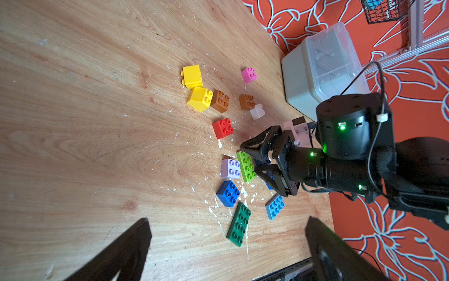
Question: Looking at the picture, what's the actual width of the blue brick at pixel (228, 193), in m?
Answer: 0.037 meters

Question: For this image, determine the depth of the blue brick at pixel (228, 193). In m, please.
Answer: 0.284 meters

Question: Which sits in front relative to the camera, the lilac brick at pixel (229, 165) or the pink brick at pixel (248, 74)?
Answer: The lilac brick

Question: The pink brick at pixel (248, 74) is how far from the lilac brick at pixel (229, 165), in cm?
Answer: 23.9 centimeters

